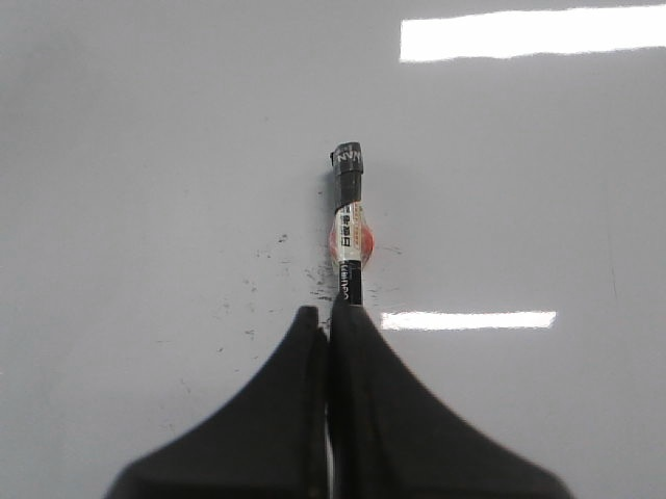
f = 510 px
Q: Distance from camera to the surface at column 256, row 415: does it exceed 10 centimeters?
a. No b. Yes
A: a. No
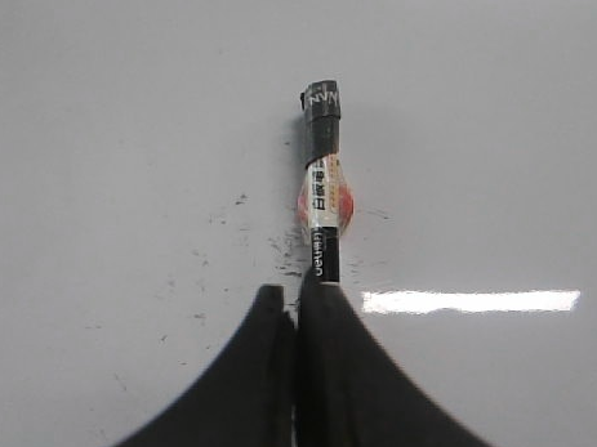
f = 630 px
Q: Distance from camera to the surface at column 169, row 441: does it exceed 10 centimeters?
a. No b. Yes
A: a. No
